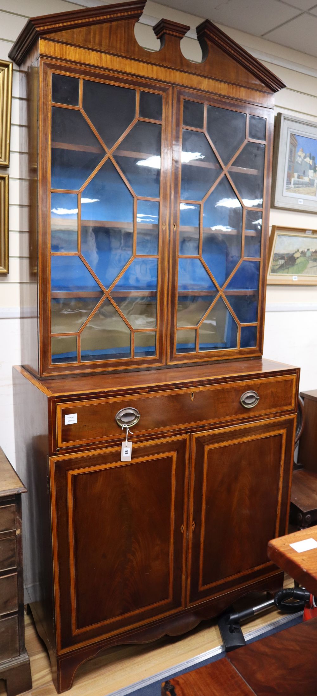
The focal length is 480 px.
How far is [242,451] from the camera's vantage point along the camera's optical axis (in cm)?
220

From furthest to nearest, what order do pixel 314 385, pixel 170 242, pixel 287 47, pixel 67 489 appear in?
pixel 314 385 > pixel 287 47 > pixel 170 242 > pixel 67 489

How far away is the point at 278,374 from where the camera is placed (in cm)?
225

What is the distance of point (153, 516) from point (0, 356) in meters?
0.99

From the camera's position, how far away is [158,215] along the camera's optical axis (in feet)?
6.80

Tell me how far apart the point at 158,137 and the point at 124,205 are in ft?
1.10

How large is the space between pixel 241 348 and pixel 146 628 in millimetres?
1343

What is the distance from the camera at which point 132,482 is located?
6.27 feet

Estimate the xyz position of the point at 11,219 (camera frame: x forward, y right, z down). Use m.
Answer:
(2.13, -0.66, -0.57)

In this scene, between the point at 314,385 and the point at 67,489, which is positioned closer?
the point at 67,489

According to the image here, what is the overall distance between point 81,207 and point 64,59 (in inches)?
21.0

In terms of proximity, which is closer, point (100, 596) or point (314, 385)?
point (100, 596)

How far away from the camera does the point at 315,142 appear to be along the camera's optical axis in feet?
9.78

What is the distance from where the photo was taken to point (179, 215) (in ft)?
6.99

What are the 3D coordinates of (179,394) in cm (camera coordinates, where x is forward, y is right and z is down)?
(196, 9, 19)

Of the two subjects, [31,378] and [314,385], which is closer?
[31,378]

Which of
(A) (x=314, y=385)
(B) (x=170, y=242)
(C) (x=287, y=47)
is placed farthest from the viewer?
(A) (x=314, y=385)

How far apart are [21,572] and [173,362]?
1.06 m

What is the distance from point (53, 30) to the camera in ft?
5.66

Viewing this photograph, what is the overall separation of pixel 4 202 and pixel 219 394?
4.11 ft

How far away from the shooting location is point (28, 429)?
201 centimetres

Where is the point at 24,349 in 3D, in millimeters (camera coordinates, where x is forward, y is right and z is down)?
(2168, -608, 9)

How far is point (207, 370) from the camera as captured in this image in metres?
2.18
